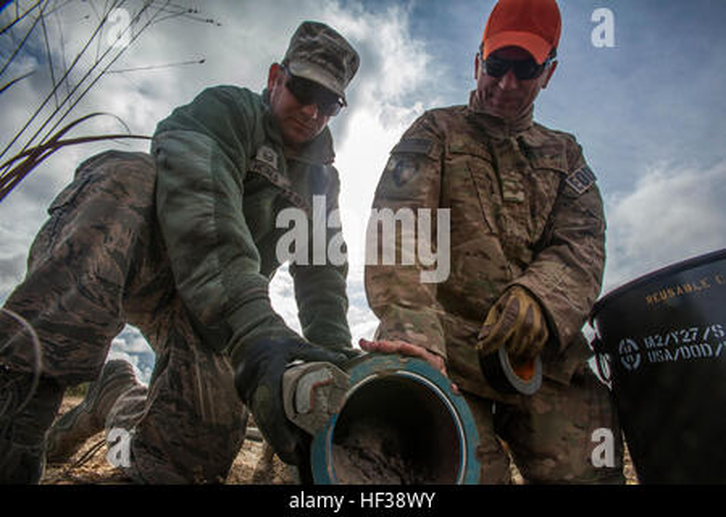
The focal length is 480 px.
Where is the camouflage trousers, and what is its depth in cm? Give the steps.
Location: (550, 435)
Opposite edges: (479, 438), (620, 432)
Size in pixels = √((620 − 479)² + (438 − 432)²) = 141 px
Physical size ≈ 27.4 cm
Distance = focal length × physical size / size in pixels = 480 × 27.4 / 141 = 93.3 cm
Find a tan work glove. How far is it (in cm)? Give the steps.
Location: (515, 327)
Opposite edges: (488, 354), (533, 298)
Size in pixels = √((533 − 488)² + (354 − 298)²) = 72 px
Physical size ≈ 12.5 cm
Distance = focal length × physical size / size in pixels = 480 × 12.5 / 72 = 83.3 cm
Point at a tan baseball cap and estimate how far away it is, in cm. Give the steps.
Location: (321, 57)
Opposite edges: (292, 34), (350, 79)
Size in pixels = √((350 − 292)² + (79 − 34)²) = 73 px
Physical size ≈ 17.8 cm
Distance = focal length × physical size / size in pixels = 480 × 17.8 / 73 = 117.0 cm
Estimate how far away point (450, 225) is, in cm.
105.4
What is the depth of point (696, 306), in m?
0.804
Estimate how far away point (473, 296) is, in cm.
99.4
